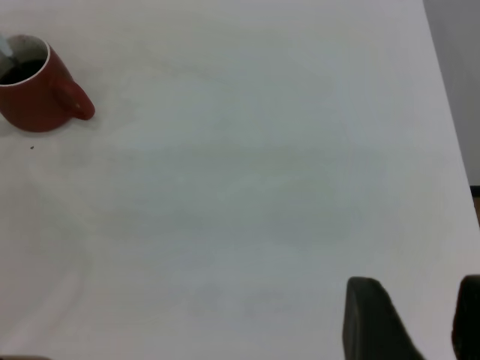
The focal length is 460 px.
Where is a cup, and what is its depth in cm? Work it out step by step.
Location: (34, 97)
Edges: (47, 43), (47, 130)
Size in pixels = 130 - 43 = 87 px
Real size ~ 10.8 cm
Distance from the camera = focal length * real size / size in pixels = 460 * 10.8 / 87 = 57.1 cm
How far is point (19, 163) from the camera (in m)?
0.559
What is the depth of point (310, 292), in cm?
47.7
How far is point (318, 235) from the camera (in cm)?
50.7
